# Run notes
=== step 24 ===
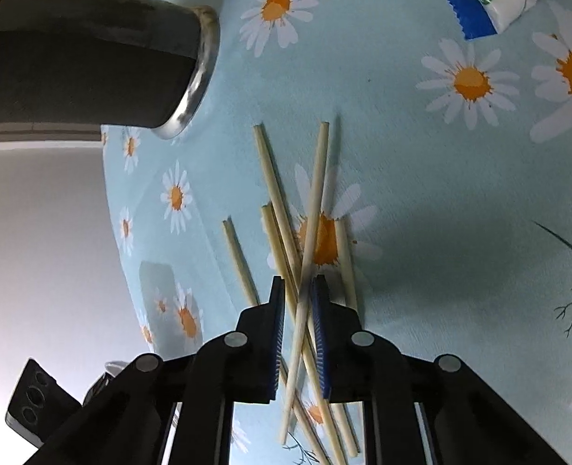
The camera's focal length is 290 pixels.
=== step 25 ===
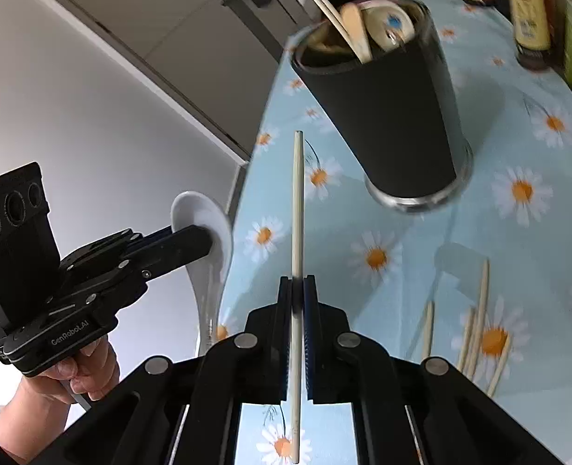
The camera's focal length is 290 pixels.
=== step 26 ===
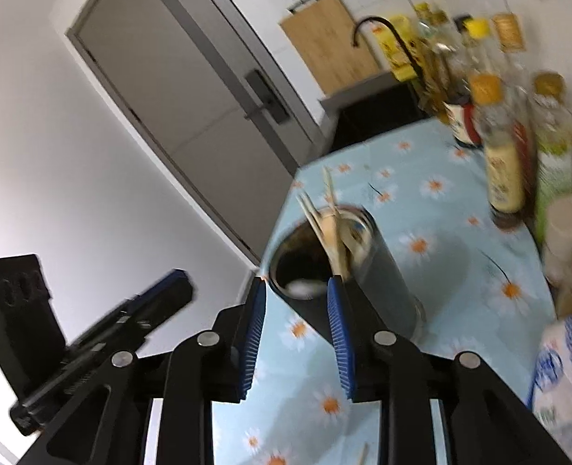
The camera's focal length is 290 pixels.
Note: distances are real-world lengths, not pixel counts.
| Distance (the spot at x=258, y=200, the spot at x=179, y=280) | 148.7 centimeters |
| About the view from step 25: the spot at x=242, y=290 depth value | 33.7 centimeters |
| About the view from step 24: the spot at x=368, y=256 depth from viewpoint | 11.2 centimeters |
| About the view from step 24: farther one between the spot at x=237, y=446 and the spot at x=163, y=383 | the spot at x=237, y=446 |
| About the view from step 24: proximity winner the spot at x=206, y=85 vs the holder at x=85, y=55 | the holder at x=85, y=55 |
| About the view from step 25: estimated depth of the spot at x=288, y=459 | 21.1 centimeters |
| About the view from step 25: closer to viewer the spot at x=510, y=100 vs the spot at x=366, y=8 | the spot at x=366, y=8 |
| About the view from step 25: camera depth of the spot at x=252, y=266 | 34.3 centimeters |
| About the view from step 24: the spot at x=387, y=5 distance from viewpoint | 8.7 centimeters |
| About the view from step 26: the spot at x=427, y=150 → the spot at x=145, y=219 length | 144.8 centimeters |
